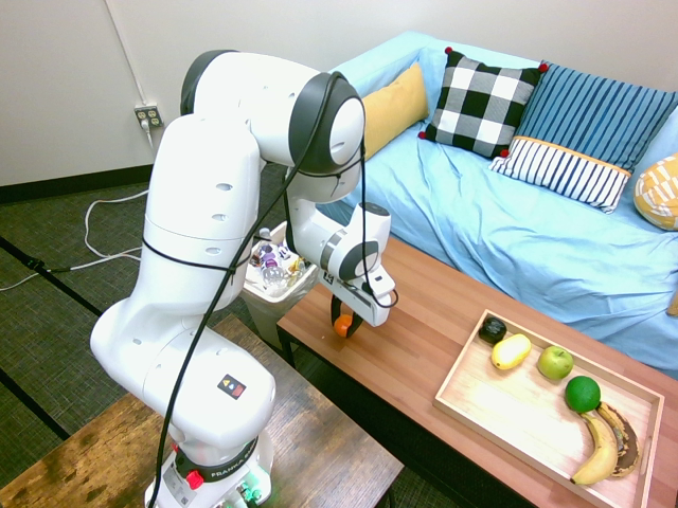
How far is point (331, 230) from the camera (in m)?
0.820
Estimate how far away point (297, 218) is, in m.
0.794
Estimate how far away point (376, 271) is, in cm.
92.3
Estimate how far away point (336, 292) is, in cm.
100.7
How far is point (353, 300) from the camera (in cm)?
96.8
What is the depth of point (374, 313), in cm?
92.3
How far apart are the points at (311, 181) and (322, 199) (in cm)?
4.0
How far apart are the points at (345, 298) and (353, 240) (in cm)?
22.7
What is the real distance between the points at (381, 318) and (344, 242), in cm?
22.7
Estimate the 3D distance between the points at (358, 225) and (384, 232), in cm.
6.6
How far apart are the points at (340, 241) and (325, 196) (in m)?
0.174
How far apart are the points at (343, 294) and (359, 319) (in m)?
0.068
